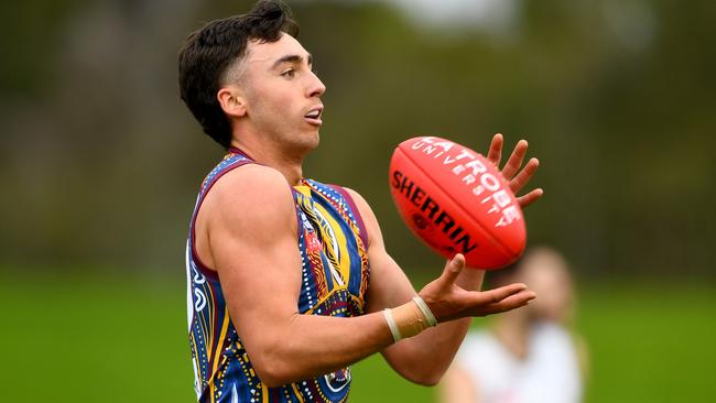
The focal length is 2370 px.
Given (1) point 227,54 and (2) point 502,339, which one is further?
(2) point 502,339

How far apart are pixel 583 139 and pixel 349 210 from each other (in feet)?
224

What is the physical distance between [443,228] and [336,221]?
734 millimetres

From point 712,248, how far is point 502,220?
6348 centimetres

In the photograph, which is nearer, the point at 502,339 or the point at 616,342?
the point at 502,339

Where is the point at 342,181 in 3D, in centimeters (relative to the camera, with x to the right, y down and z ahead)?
(-52, -67, 7750)

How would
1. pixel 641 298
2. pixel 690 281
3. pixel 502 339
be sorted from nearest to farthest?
pixel 502 339 → pixel 641 298 → pixel 690 281

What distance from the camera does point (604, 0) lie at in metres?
79.8

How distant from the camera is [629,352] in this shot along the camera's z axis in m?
41.3

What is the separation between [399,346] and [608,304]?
44.4m

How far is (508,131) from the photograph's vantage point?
7619 centimetres

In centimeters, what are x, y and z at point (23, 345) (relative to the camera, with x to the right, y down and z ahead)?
(-600, 258, 4259)

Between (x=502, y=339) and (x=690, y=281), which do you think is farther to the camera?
(x=690, y=281)

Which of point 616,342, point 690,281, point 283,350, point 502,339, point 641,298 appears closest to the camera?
point 283,350

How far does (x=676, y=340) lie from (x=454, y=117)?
36.4m

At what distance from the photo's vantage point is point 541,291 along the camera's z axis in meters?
15.3

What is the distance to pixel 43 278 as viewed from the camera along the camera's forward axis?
6450cm

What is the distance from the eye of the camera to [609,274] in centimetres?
7312

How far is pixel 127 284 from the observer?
6256 cm

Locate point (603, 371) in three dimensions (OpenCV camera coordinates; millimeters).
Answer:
(3914, 2718, 37875)

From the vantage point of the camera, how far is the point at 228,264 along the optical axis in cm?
800

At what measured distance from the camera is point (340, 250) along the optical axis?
8828mm

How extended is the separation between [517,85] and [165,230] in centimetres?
1273
